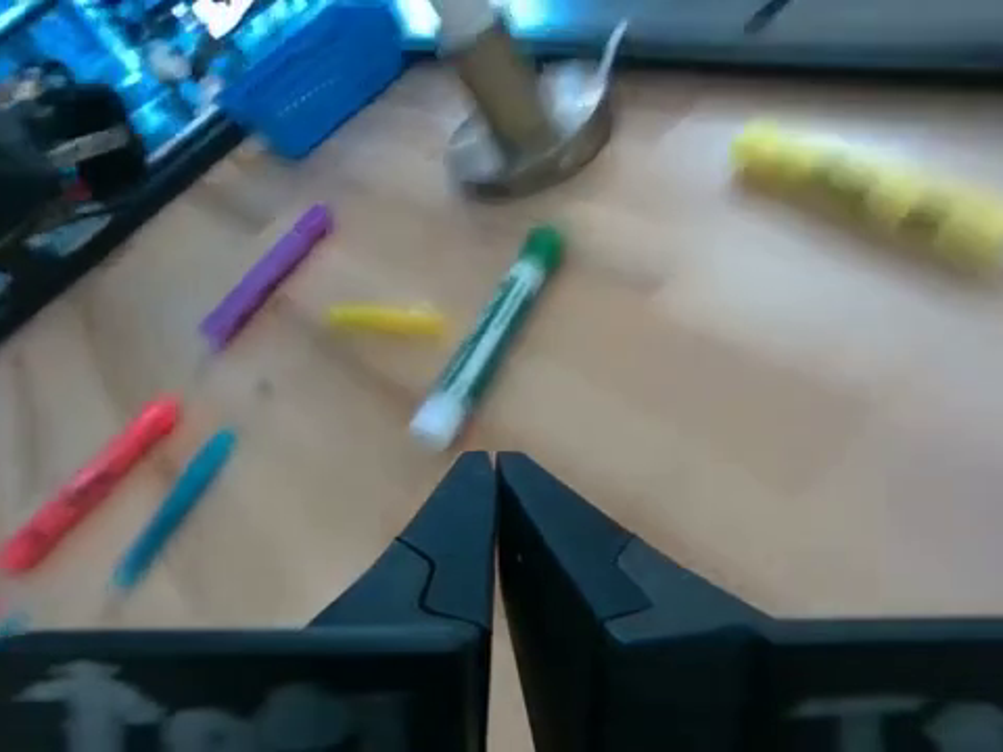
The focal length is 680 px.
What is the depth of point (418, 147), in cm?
47.3
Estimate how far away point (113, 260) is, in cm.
62.3
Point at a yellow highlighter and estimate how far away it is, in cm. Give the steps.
Pixel: (941, 212)
Edges: (868, 222), (887, 161)
Span in the image = sqrt((887 - 868)**2 + (222 - 161)**2) = 64 px
Actual span ~ 2.2 cm
Depth = focal length * actual span / span in the image = 680 * 2.2 / 64 = 23.4 cm
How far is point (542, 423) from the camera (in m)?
0.266
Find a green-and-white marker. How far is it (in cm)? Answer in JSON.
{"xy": [464, 379], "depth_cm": 27.8}
